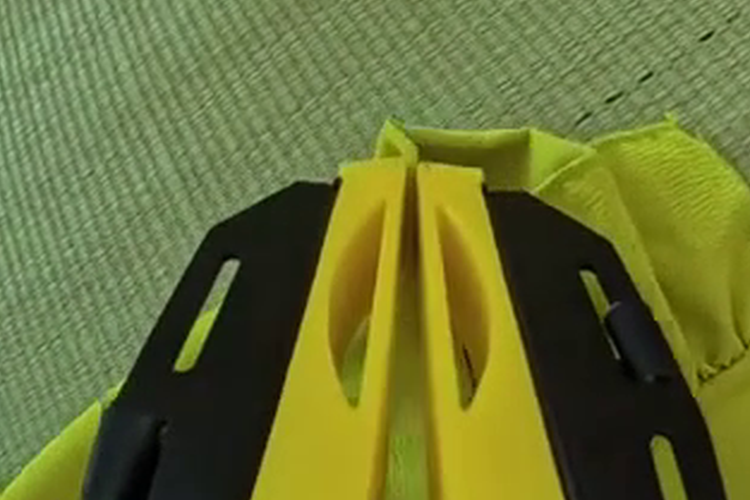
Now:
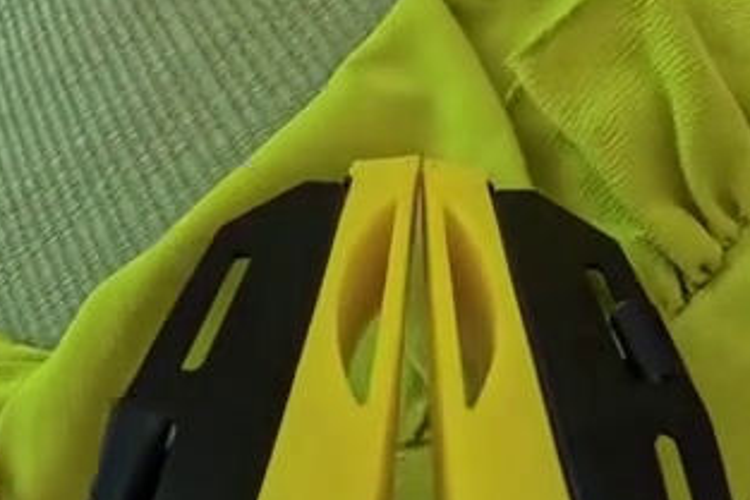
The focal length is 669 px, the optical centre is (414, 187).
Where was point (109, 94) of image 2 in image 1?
[95, 209]
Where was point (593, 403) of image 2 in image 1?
on the gripper
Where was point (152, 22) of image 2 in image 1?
[135, 139]
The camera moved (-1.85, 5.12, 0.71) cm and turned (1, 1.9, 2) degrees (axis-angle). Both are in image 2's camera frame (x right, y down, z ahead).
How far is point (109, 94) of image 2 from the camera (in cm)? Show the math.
Match in image 1: (95, 209)
Lens distortion: too large to triangulate
Estimated depth ≈ 22.9 cm
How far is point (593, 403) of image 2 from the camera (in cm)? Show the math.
Match in image 1: it moves with the camera, so can't triangulate
Estimated depth ≈ 7.6 cm
